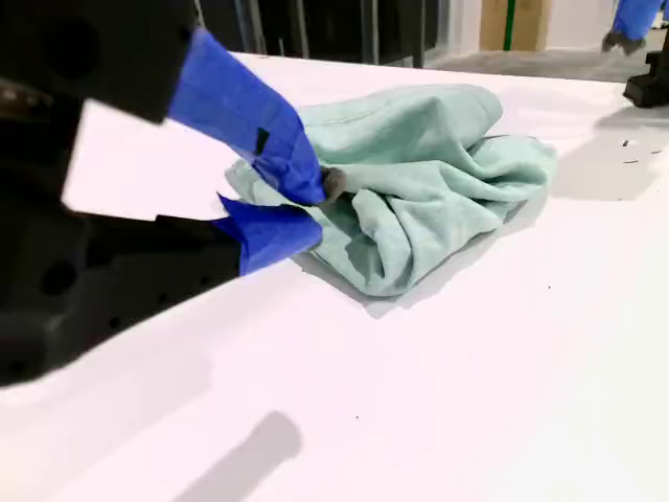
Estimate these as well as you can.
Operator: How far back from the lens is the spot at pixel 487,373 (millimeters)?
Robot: I'd estimate 127 mm.
